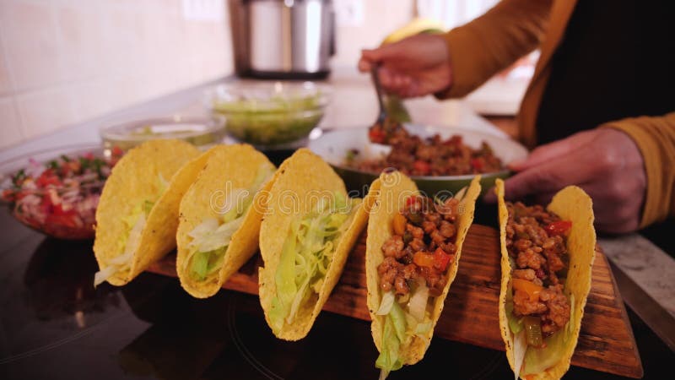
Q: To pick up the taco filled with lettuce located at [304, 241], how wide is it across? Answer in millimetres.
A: Around 62 millimetres, I'd say.
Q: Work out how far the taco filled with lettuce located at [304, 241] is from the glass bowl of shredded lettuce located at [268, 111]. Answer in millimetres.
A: I'd say 338 millimetres.
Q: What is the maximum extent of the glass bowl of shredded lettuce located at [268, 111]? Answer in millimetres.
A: I'd say 155 millimetres.
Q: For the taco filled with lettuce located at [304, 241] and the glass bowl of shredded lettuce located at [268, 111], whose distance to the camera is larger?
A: The glass bowl of shredded lettuce, by depth.
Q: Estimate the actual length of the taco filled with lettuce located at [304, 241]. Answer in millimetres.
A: Around 126 millimetres long.
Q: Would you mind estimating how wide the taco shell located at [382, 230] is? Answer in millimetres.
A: Best guess: 64 millimetres.
